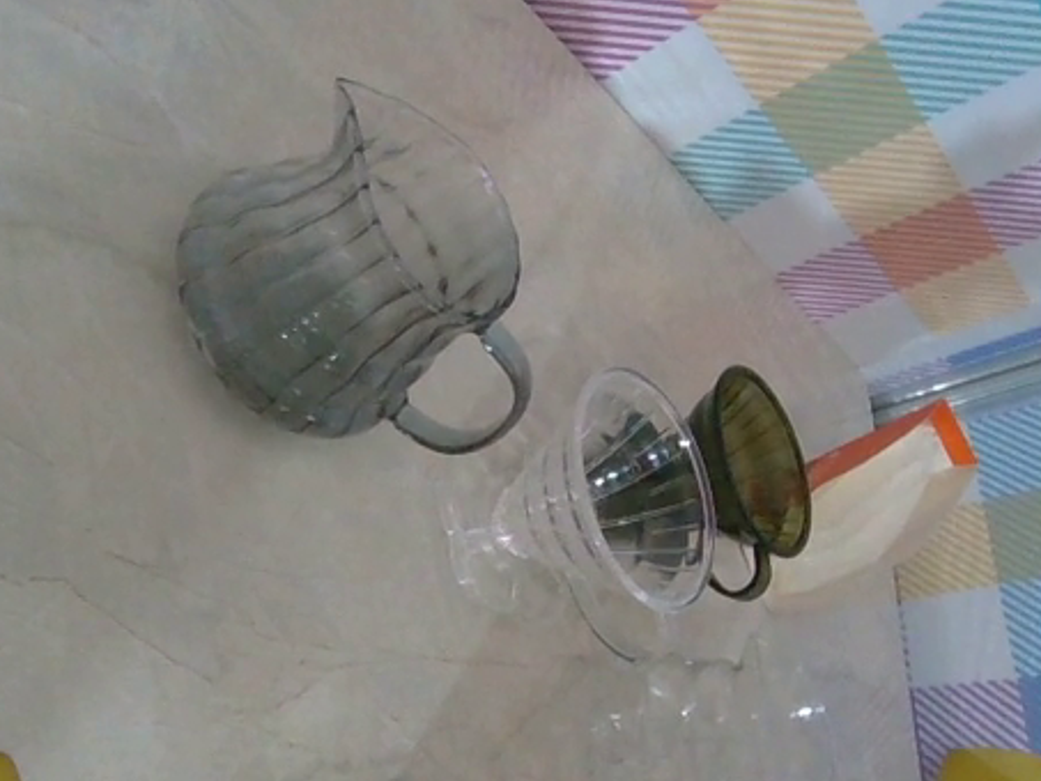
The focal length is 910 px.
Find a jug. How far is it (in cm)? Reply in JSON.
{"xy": [332, 269], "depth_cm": 29.2}
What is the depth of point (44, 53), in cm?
31.4
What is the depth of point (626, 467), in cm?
41.9
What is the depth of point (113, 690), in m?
0.273
